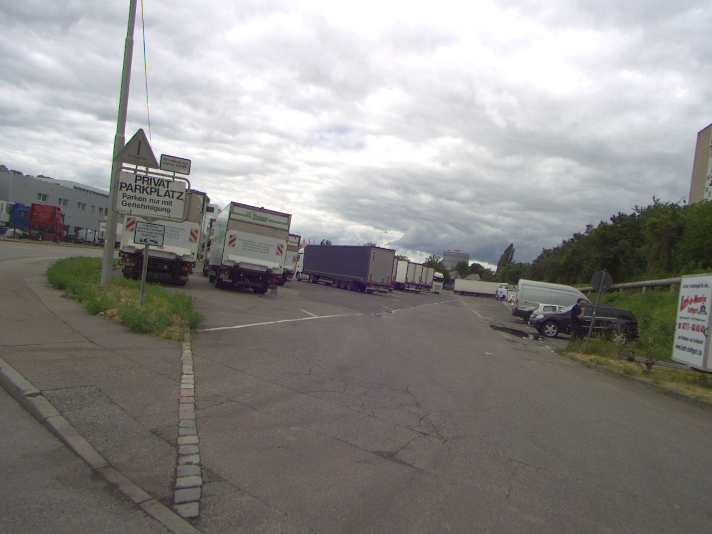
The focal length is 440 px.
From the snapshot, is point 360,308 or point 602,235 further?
point 602,235

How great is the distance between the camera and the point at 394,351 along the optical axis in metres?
9.02

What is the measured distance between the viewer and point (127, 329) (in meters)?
7.30

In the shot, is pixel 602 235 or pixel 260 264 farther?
pixel 602 235

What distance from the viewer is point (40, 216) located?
4818 cm

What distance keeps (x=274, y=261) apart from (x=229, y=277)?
8.60 ft

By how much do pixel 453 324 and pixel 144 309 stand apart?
568 inches

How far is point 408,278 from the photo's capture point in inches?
2341

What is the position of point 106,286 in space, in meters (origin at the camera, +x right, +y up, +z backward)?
(-6.17, -0.48, -10.90)

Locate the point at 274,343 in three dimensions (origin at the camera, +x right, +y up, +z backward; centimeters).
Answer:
(-149, -134, -799)

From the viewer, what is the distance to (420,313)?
24.5 metres

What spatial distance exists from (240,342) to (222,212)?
14.6 m

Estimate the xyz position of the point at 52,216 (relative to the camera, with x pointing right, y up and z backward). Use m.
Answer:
(-33.20, 5.26, -48.48)

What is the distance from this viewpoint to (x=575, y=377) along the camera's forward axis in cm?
907

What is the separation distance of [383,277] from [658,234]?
26.5 meters

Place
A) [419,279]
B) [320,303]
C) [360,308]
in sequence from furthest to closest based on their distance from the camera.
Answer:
[419,279] > [360,308] > [320,303]

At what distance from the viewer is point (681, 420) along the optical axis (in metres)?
6.45

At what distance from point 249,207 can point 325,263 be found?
25983mm

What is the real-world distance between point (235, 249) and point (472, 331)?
10.3 m

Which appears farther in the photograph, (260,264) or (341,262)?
(341,262)

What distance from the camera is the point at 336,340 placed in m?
9.22

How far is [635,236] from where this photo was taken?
158 feet

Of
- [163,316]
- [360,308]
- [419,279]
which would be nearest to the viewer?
[163,316]
